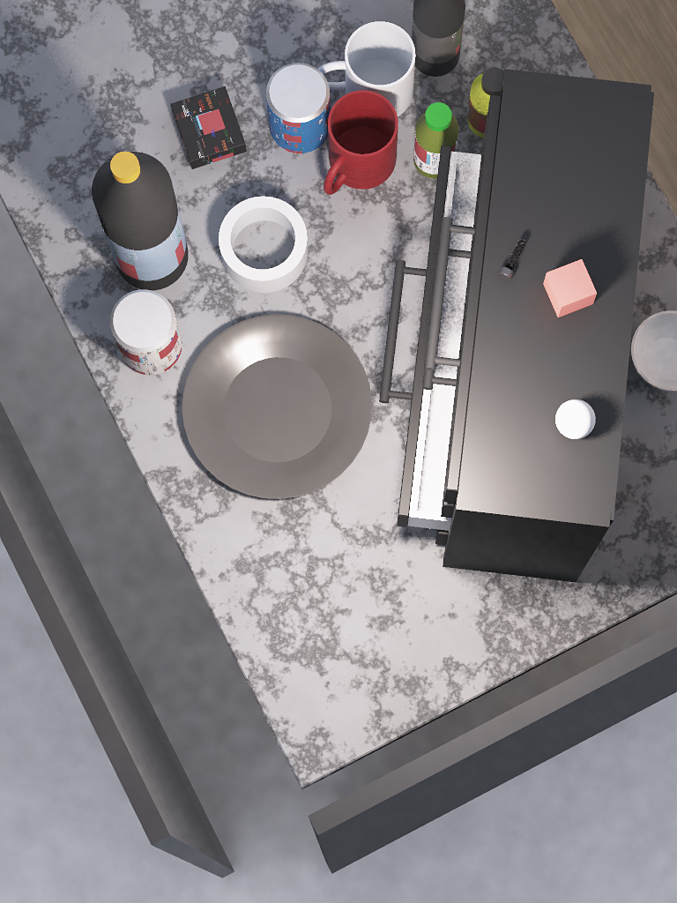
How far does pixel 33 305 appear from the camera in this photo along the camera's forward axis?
3.357m

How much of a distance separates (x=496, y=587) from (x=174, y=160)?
642mm

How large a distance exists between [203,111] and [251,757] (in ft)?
3.404

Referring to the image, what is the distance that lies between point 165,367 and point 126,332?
9.8cm

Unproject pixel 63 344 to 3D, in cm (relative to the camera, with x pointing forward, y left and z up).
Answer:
(334.3, 42.1, 16.4)

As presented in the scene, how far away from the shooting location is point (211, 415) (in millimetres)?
2553

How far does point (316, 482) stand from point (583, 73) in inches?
23.76

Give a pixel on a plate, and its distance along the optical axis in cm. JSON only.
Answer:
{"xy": [277, 406], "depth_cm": 256.0}

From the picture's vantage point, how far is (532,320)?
87.68 inches

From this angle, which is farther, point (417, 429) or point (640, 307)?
point (640, 307)

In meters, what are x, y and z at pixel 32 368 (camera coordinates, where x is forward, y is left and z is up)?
(3.336, 0.467, 0.127)

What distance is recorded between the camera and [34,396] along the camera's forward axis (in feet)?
10.912

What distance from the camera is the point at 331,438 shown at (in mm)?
2548

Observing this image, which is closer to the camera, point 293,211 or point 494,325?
point 494,325

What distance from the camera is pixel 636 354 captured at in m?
2.555

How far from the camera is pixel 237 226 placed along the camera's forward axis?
8.478ft

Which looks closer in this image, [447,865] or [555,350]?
[555,350]

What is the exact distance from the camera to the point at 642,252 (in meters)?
2.602

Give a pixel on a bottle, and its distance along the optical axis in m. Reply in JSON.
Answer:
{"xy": [434, 137], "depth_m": 2.511}
